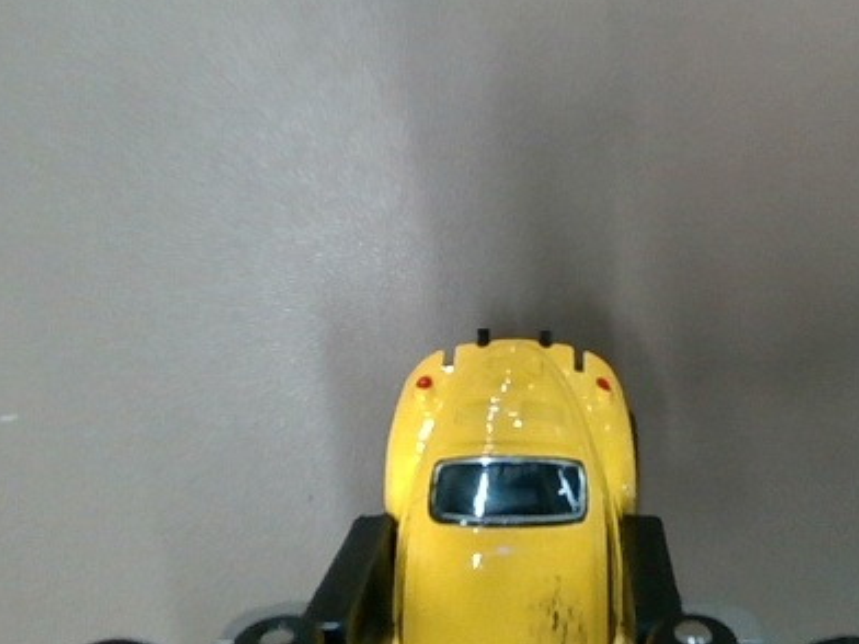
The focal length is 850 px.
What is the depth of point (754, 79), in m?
0.22
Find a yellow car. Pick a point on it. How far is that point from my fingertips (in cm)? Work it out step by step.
Where the fingertips would meet: pixel (505, 562), depth ~ 16.4 cm
Yellow car: pixel (511, 450), depth ~ 14.0 cm
Ahead = object depth - fingertip depth = 14.0 - 16.4 = -2.4 cm
Right of the fingertips ~ 0.3 cm
Down from the fingertips ~ -2.8 cm
Total distance = sqrt(ahead**2 + right**2 + down**2) = sqrt((-2.4)**2 + 0.3**2 + (-2.8)**2) = 3.7 cm
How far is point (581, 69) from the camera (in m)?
0.21
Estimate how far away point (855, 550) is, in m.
0.23
